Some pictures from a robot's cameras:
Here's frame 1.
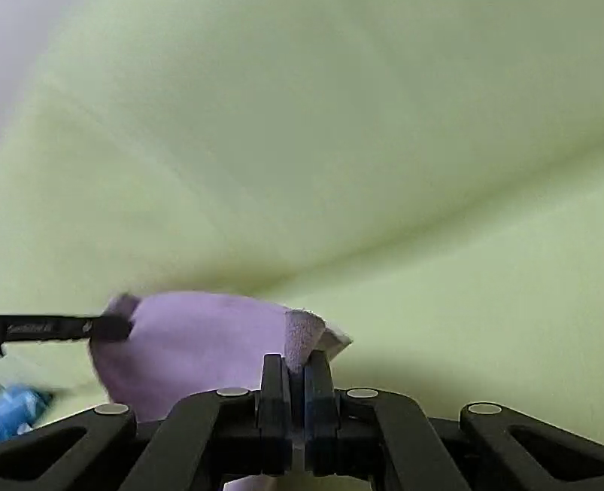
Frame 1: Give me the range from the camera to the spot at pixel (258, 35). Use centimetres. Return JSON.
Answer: {"value_cm": 61.1}
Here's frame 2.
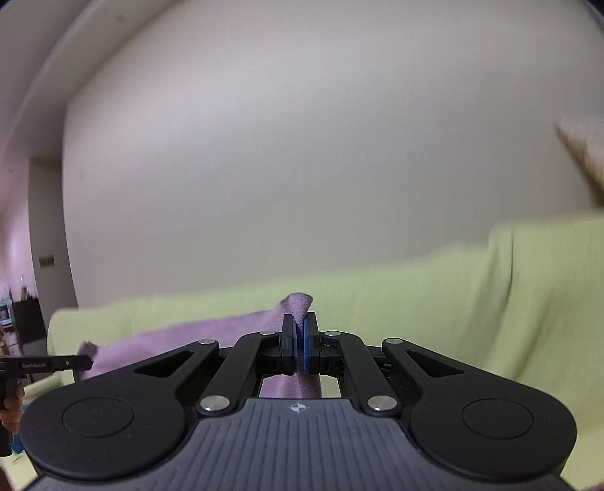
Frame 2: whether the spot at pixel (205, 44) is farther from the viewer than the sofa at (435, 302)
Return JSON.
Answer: {"value": true}
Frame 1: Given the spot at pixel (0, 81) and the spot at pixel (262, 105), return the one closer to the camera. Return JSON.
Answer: {"value": "spot at pixel (262, 105)"}
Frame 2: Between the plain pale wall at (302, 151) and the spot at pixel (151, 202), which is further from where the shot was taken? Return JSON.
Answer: {"value": "spot at pixel (151, 202)"}
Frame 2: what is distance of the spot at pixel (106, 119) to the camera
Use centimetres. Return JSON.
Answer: {"value_cm": 109.9}
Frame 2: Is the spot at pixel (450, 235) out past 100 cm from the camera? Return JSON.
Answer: {"value": false}
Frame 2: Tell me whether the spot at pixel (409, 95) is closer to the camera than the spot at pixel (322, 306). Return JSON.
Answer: {"value": false}
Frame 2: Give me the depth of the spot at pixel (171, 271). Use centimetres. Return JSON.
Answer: {"value_cm": 98.7}
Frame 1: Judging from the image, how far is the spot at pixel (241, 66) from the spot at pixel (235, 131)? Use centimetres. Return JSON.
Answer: {"value_cm": 9.0}
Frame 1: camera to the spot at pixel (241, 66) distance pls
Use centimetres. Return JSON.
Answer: {"value_cm": 64.4}
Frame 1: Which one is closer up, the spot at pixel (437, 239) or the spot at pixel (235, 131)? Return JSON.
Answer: {"value": "spot at pixel (437, 239)"}
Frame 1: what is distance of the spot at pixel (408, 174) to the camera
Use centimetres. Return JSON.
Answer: {"value_cm": 65.8}
